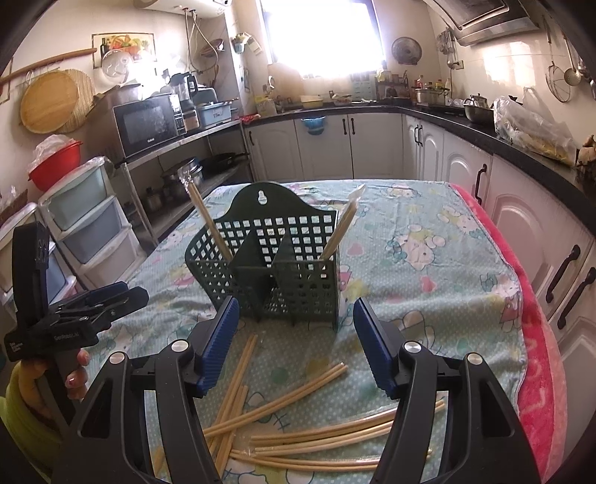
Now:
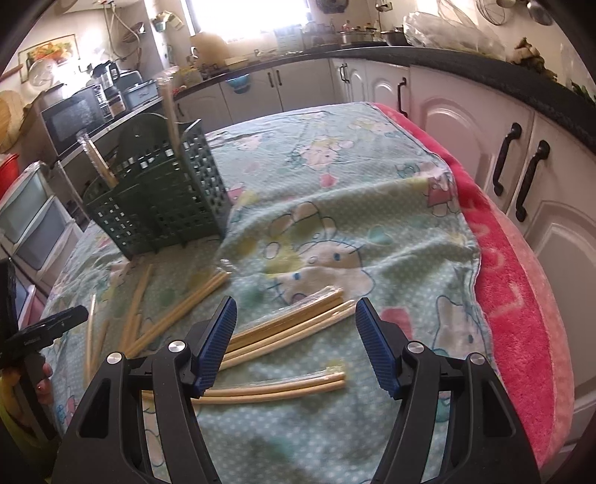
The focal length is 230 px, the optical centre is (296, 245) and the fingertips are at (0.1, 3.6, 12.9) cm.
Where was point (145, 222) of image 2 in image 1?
[257, 295]
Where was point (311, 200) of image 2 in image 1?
[419, 309]
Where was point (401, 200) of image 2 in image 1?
[483, 317]
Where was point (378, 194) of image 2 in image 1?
[469, 311]
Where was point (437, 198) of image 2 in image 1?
[508, 316]
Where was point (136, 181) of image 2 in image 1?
[268, 265]
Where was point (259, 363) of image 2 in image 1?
[371, 443]
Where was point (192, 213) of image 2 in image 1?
[316, 303]
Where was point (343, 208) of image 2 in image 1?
[442, 320]
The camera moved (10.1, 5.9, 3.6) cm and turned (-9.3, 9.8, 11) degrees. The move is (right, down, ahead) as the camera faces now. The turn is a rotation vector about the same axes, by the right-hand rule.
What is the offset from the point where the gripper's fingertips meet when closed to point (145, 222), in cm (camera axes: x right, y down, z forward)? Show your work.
In image 1: (257, 295)
Lens distortion: too large to triangulate
Depth ≈ 23.5 cm
Right of the camera ≈ -18.4 cm
Down from the camera ≈ -2.7 cm
Offset = (right, down, depth) - fingertips = (-18.4, -2.7, 23.5) - (0.1, 3.6, 12.9) = (-18.5, -6.3, 10.6) cm
Between the fingers? no
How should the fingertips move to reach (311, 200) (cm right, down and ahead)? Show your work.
In image 1: (419, 309)
Lens distortion: too large to triangulate
Depth ≈ 24.6 cm
Right of the camera = (x - centre x) * depth / focal length = (311 - 296) * 24.6 / 230 = 1.6 cm
Down from the camera = (y - centre y) * depth / focal length = (200 - 245) * 24.6 / 230 = -4.8 cm
Offset = (right, down, depth) - fingertips = (1.6, -4.8, 24.6) - (0.1, 3.6, 12.9) = (1.5, -8.4, 11.7) cm
Between the fingers? no
